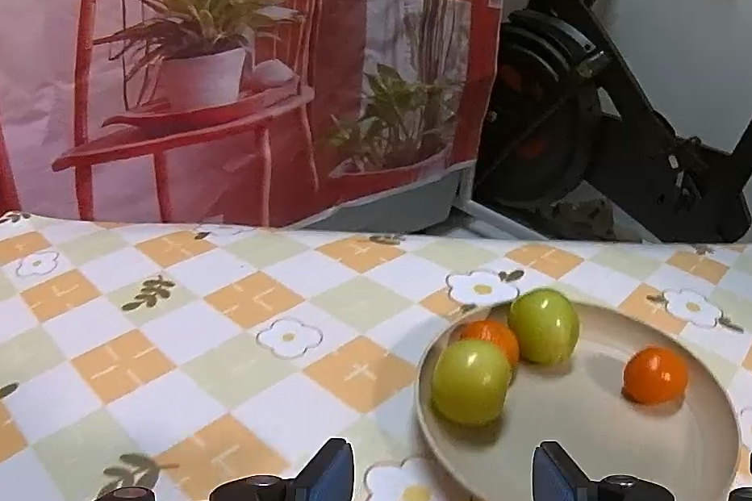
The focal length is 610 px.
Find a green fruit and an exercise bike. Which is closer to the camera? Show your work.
Green fruit: at (543, 317), depth ≈ 38.1 cm
Exercise bike: at (548, 131), depth ≈ 137.2 cm
Comparison: 38.1 < 137.2
Closer: green fruit
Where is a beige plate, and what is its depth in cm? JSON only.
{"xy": [683, 444], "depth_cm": 34.8}
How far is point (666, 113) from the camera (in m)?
1.428
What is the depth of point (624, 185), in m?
1.341
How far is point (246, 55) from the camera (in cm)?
83.2
